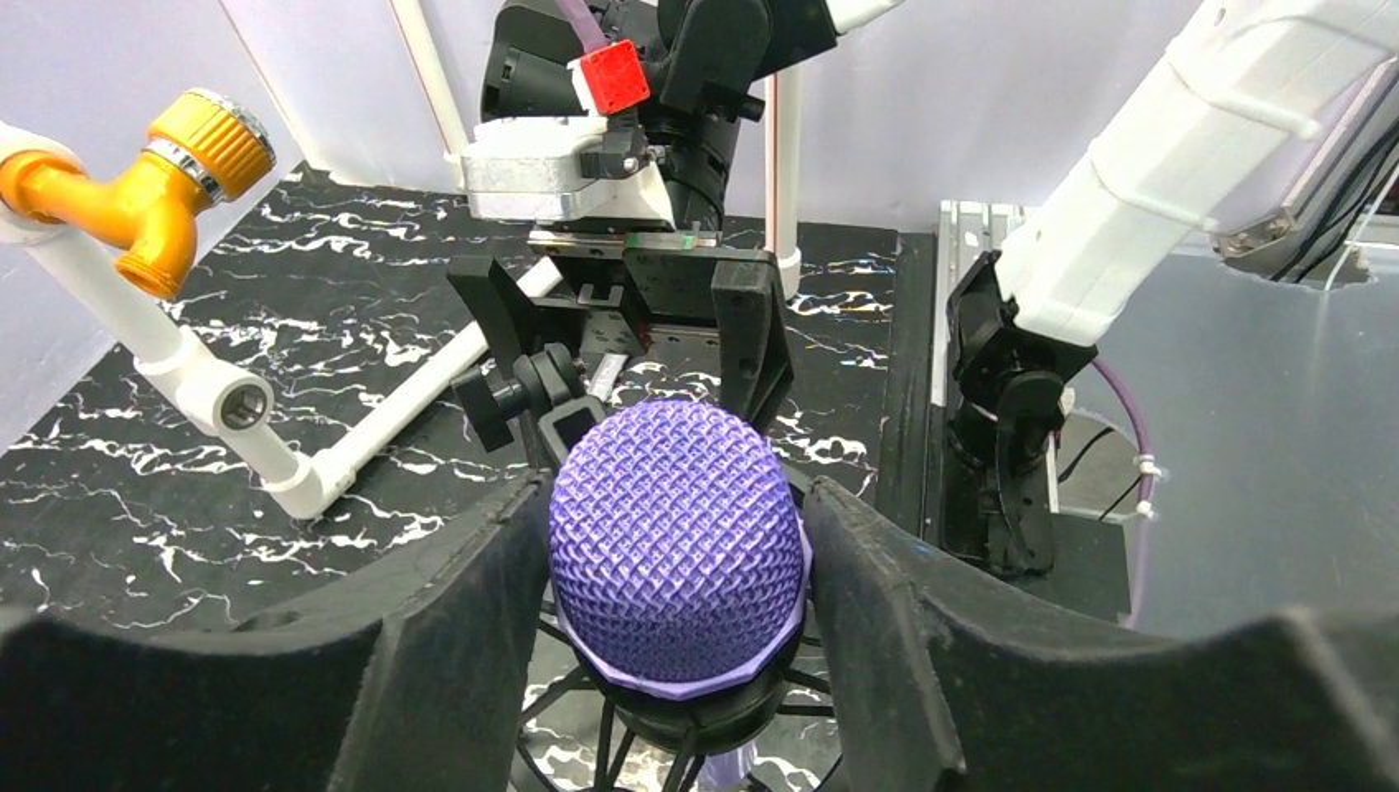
**Question:** Does a 2 centimetres opening suffice to grasp the microphone across its width? Return a boolean.
**Answer:** false

